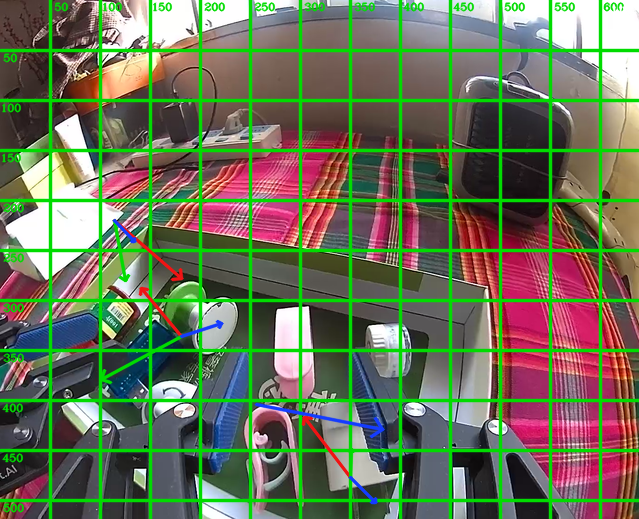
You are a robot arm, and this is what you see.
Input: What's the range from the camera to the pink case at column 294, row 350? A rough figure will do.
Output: 129 millimeters
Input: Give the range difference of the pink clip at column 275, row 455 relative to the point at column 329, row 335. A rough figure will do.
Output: -56 millimeters
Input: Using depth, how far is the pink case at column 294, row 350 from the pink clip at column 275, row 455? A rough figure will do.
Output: 51 millimeters
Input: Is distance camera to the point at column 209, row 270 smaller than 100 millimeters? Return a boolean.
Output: False
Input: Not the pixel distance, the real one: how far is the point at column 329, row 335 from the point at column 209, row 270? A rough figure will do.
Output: 104 millimeters
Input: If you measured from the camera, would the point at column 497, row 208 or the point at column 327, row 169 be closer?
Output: The point at column 497, row 208
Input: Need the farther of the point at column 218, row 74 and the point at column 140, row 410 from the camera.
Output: The point at column 218, row 74
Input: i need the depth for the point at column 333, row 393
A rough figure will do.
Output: 136 millimeters
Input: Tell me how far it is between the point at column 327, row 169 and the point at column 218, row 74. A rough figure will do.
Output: 370 millimeters
